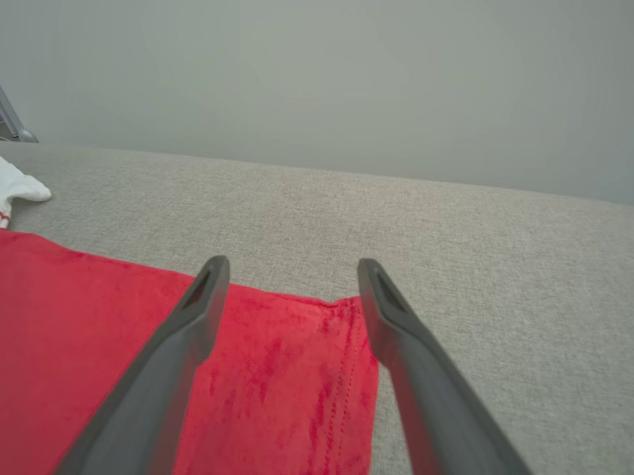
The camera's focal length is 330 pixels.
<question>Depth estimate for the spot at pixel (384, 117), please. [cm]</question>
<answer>46.8 centimetres or so.</answer>
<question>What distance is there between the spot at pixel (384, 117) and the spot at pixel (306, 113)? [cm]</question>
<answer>11.1 centimetres</answer>
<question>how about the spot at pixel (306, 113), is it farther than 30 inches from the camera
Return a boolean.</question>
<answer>false</answer>
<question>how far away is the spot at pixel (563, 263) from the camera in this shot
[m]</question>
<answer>It's 0.241 metres away.</answer>
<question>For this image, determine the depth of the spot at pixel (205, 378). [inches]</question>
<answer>Estimated at 6.0 inches.</answer>
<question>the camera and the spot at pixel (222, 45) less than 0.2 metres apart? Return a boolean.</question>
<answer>false</answer>
